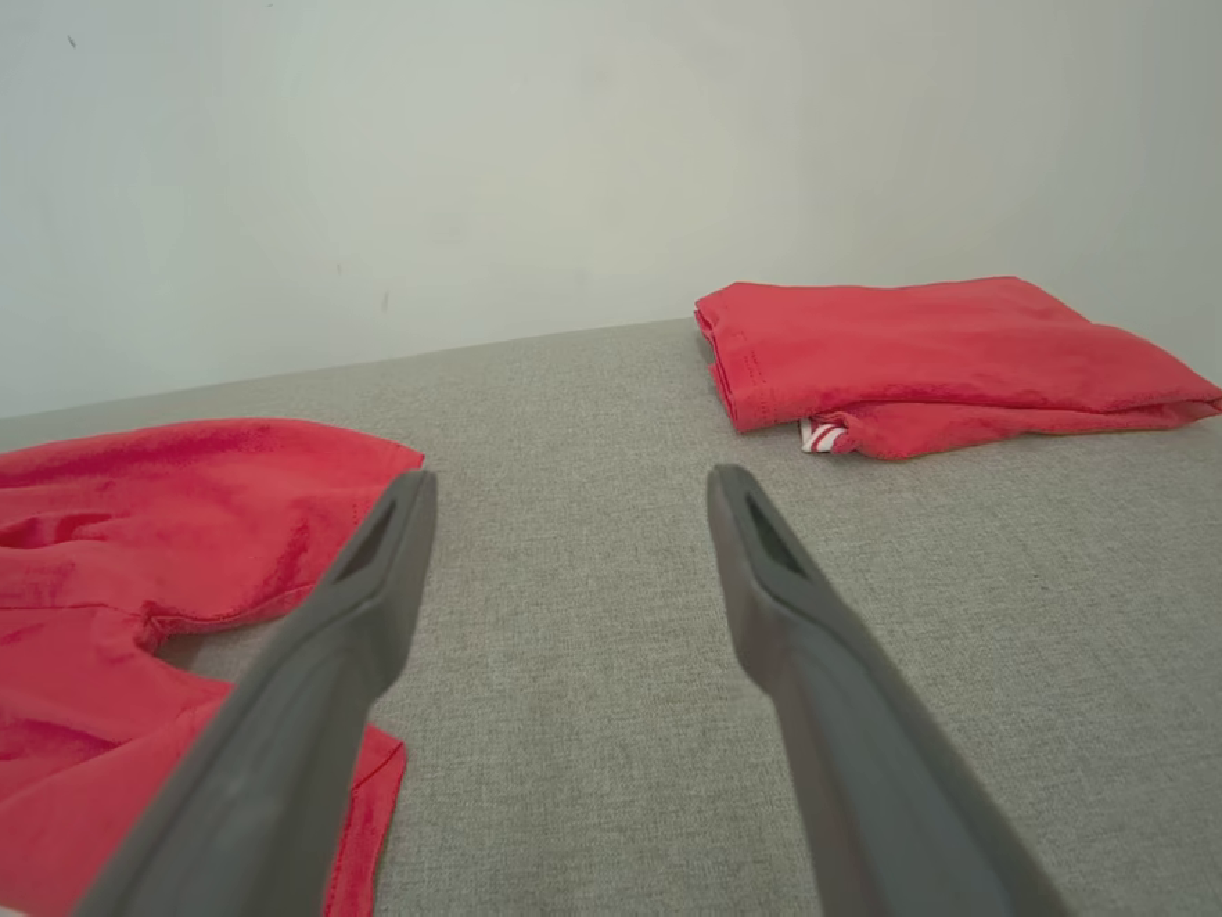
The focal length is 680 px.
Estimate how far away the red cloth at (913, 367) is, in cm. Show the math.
Actual span ≈ 22.3 cm
Edge pixels: (712, 372), (1179, 362)
Span in the image = √((1179 - 712)² + (372 - 362)²) = 467 px
Depth = focal length × actual span / span in the image = 680 × 22.3 / 467 = 32.5 cm
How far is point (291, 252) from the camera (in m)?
0.610
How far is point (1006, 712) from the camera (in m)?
0.200
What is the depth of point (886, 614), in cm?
23.4
